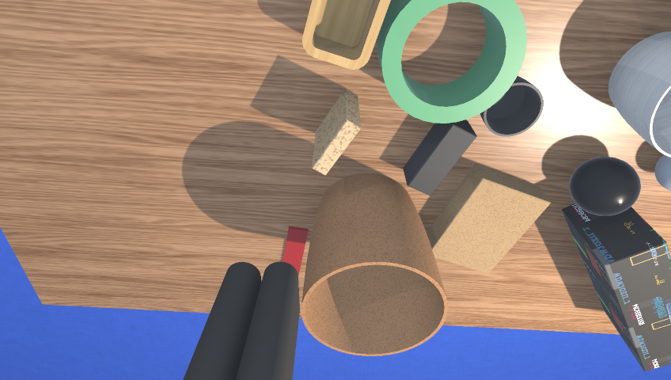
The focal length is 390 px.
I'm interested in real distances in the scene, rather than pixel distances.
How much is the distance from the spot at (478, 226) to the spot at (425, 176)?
0.09 m.

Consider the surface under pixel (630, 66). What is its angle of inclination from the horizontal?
80 deg.

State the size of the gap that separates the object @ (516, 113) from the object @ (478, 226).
0.05 m.

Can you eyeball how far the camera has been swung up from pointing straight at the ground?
35 deg.

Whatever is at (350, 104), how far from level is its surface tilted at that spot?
90 deg.

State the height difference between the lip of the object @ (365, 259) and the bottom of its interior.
0.13 m.

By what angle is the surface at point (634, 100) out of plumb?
4 deg.

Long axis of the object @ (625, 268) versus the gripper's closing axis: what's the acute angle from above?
57 deg.

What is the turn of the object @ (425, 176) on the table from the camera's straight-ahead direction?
26 deg.

